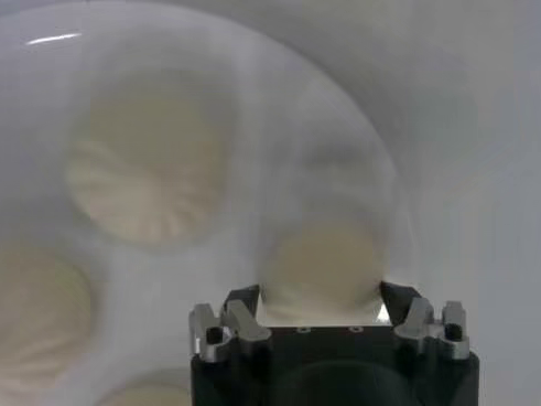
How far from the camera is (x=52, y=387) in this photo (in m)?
0.207

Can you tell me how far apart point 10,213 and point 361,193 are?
192 mm

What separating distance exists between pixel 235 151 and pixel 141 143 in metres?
0.051

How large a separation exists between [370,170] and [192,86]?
11.4cm

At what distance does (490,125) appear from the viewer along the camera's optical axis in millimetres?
268

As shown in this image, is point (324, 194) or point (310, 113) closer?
point (310, 113)

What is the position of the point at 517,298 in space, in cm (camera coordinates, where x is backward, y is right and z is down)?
(-29.0, 21.2, 8.2)

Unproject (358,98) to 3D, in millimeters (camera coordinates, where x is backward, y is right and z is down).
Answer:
(-240, 59, -70)

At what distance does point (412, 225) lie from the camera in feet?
0.844

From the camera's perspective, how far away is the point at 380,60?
0.242 metres

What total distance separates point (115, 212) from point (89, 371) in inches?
3.57

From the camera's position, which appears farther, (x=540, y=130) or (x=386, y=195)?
(x=540, y=130)

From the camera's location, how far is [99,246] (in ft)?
0.680

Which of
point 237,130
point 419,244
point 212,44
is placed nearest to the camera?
point 212,44

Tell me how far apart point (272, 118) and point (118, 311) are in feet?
0.461

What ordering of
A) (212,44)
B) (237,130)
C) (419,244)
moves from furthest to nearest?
(419,244)
(237,130)
(212,44)

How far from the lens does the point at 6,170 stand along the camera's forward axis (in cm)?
19.3

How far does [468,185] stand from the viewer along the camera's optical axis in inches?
10.52

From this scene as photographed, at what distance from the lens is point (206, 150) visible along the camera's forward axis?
0.699ft

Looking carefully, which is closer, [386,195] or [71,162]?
[71,162]

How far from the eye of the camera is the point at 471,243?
0.272 m

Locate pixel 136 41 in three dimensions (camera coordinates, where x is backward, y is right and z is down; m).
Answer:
(-0.186, -0.066, -0.079)

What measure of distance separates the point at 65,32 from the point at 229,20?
3.32 inches
